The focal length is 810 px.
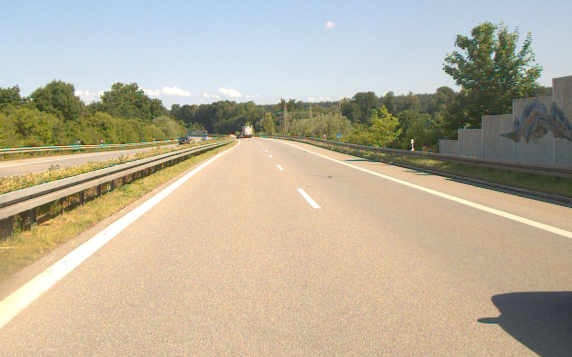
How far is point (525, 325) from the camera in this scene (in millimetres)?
6740

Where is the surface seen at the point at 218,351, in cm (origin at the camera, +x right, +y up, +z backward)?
(-48, -117, -580)

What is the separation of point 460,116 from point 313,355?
37.2 metres

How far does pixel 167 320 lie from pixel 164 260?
3.14 metres

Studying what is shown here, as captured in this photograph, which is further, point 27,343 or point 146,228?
point 146,228

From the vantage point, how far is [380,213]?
1590 centimetres

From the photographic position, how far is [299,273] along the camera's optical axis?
29.5ft

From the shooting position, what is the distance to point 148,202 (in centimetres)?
1774

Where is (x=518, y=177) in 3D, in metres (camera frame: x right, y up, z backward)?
(6.86, 0.04, -24.14)

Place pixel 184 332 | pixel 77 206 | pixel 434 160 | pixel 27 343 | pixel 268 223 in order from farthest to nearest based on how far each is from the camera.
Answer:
pixel 434 160 → pixel 77 206 → pixel 268 223 → pixel 184 332 → pixel 27 343

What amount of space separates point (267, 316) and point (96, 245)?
15.5 feet

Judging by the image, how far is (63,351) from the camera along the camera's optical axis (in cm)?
563

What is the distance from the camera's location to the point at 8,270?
28.6ft

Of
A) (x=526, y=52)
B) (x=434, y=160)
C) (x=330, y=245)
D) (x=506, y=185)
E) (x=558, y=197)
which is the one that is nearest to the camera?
(x=330, y=245)

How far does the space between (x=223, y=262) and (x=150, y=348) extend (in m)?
3.94

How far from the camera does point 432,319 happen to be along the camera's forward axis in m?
6.96

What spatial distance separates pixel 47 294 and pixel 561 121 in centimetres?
2166

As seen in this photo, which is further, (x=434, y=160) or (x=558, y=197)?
(x=434, y=160)

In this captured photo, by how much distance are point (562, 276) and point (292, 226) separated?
5.30 metres

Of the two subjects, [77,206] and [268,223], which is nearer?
[268,223]

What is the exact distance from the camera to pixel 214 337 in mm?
6176

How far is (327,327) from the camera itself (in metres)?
6.61

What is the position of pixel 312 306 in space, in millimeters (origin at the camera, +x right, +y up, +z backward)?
(239, -1091, -7316)
